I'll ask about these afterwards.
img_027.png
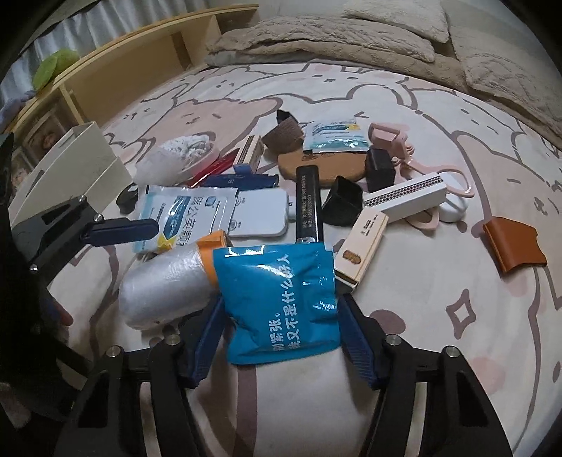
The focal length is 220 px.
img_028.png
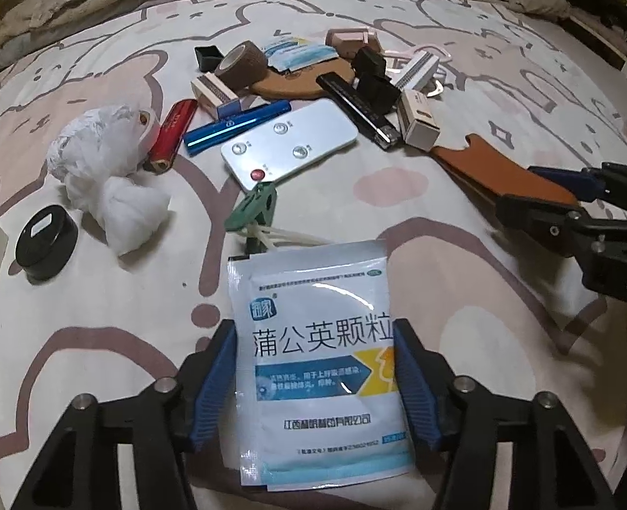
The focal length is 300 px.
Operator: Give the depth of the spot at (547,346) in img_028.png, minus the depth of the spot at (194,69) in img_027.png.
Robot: -52.7 centimetres
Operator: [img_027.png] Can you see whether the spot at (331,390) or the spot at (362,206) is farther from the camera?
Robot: the spot at (362,206)
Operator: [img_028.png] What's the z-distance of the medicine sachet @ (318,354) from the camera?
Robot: 10.9 centimetres
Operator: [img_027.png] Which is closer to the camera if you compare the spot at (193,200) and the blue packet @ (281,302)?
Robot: the blue packet @ (281,302)
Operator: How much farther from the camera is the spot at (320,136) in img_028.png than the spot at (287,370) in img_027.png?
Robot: 7.3 centimetres
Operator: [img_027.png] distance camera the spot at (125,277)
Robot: 11.8 centimetres
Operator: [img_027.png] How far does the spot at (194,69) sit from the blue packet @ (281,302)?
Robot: 100.9 centimetres
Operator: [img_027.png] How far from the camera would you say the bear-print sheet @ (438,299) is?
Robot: 11.2 centimetres
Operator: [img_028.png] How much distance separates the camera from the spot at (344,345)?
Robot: 10.9 centimetres
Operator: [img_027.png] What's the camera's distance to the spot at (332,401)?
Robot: 9.2 centimetres
